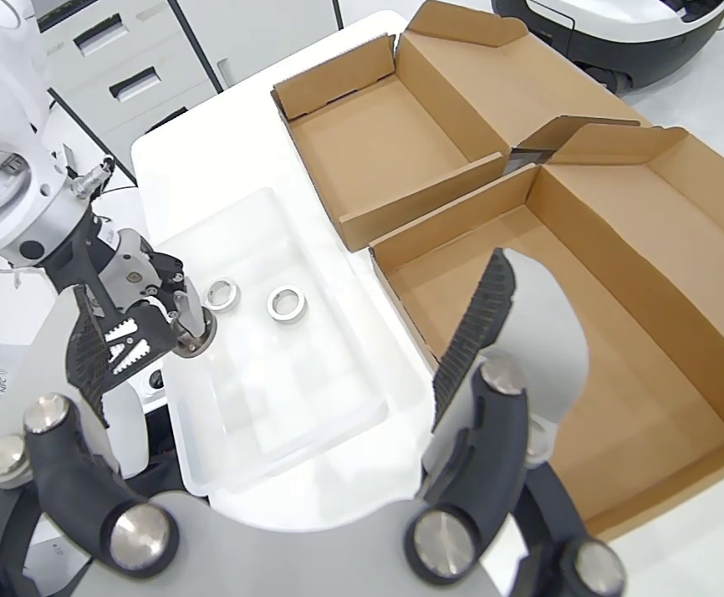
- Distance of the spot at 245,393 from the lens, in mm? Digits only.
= 474
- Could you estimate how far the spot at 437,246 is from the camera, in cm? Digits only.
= 51.2
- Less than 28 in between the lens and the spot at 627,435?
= Yep.
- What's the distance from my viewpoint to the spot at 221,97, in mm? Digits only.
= 737
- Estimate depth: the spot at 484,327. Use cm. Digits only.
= 9.1
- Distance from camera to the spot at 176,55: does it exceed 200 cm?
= Nope.
